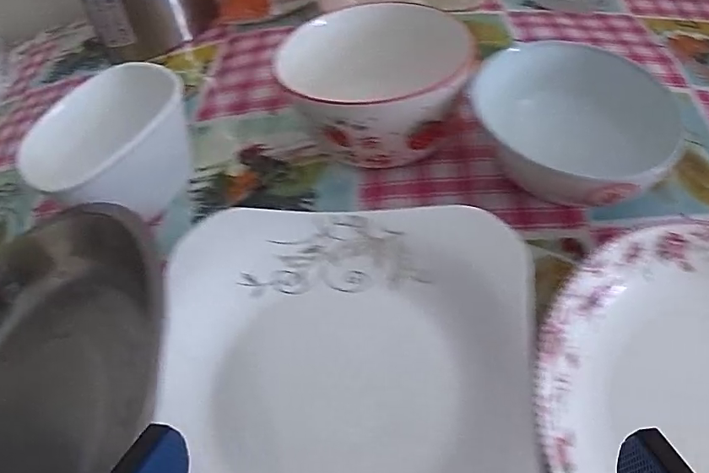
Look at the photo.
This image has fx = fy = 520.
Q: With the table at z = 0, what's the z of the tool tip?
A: 8.2 cm
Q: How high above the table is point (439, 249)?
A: 2.0 cm
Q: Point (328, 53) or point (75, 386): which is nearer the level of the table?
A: point (75, 386)
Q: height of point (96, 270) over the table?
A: 2.5 cm
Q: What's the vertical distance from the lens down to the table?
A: 20.9 cm
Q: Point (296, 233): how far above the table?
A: 1.9 cm
